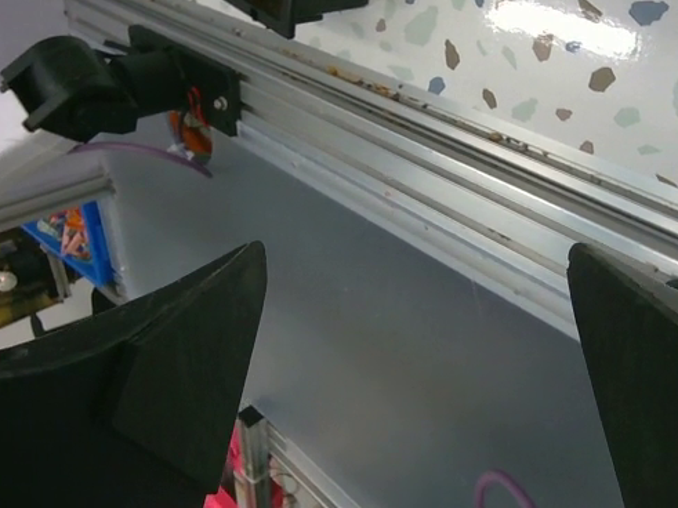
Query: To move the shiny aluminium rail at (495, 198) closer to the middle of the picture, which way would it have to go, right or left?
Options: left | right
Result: left
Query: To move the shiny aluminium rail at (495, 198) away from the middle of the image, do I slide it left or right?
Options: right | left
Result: right
